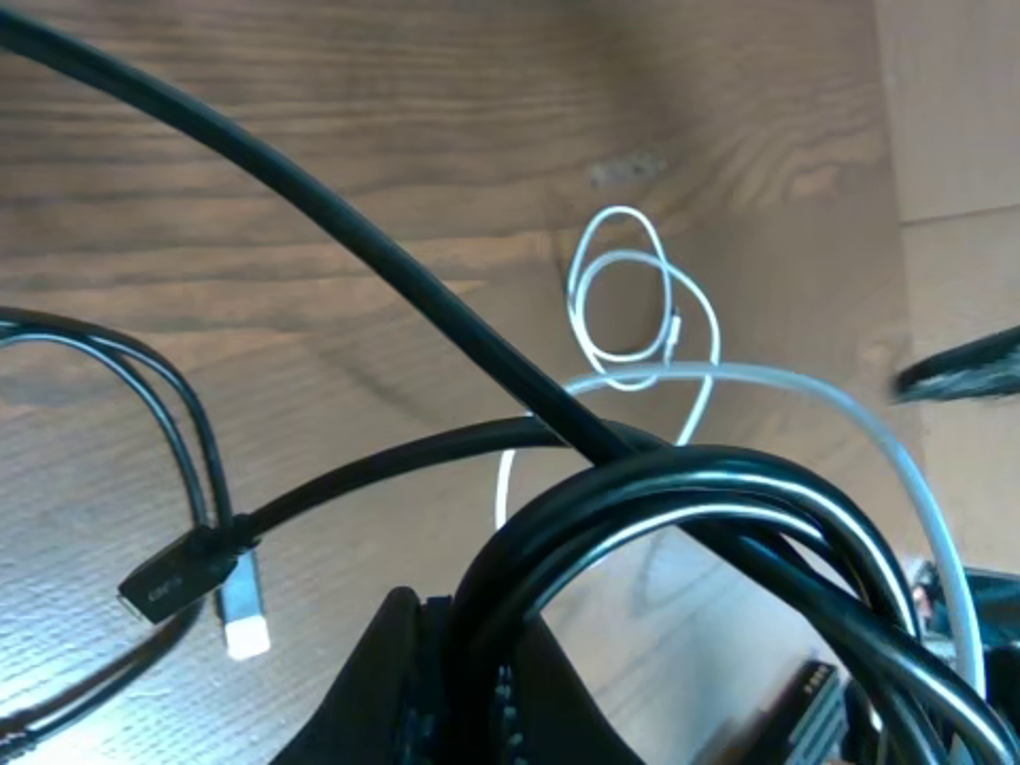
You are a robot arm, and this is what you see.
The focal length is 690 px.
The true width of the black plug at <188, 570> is 2.2cm.
